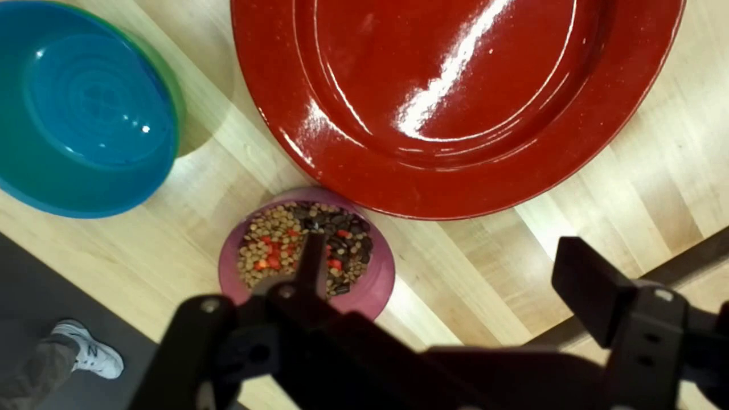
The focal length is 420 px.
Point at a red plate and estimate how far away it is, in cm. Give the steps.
Location: (483, 97)
Edge pixels: (258, 110), (635, 110)
Apparent size = 635 - 258 = 377 px
True size ≈ 23.0 cm
Distance from the camera = focal length · true size / apparent size = 420 · 23.0 / 377 = 25.6 cm
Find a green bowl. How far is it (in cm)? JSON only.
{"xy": [85, 119], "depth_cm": 26.0}
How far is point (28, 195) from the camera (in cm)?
24.0
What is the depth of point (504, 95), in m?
0.275
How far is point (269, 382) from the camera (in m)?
0.379
